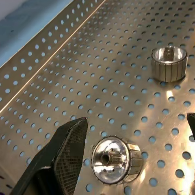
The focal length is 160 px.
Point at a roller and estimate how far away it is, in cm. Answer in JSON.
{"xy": [116, 160], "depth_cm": 12.3}
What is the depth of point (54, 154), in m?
0.063
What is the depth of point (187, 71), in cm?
18.4
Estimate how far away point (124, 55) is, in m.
0.230
